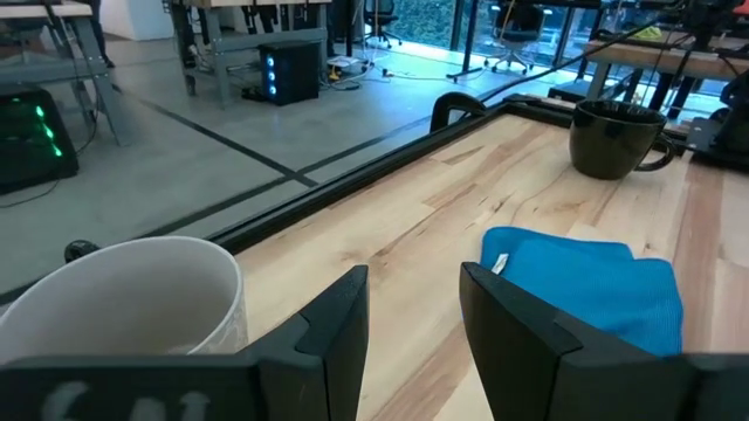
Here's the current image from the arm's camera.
TCP to the white mug at (144, 298), side/vertical/depth components? Report lengths in mm. No need to be exact. 153 mm left / 71 mm down / 100 mm forward.
